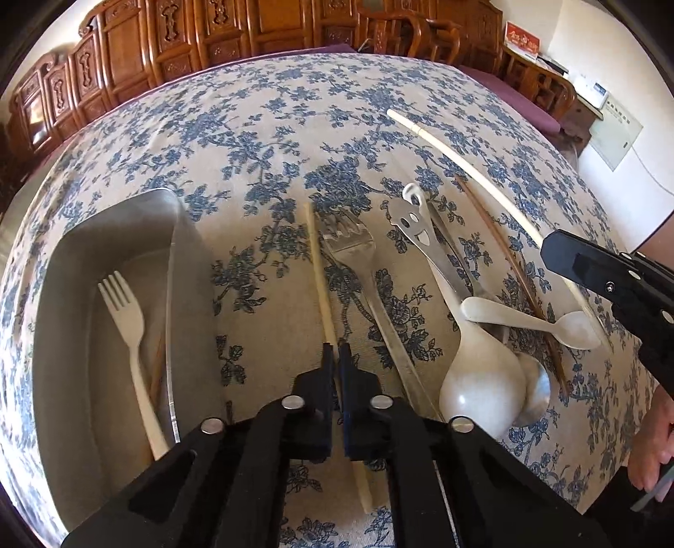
Find the distance between the spot at pixel [423, 205] and the camera. I need it in mm. 165 millimetres
Is the brown chopstick near [515, 264] located more distant from the camera compared to the white plastic fork near [127, 312]? yep
Compared with the white ladle spoon near [480, 370], is the metal fork near [358, 261] farther from the camera? yep
Range to the pale chopstick near [319, 269], in mm? 156 millimetres
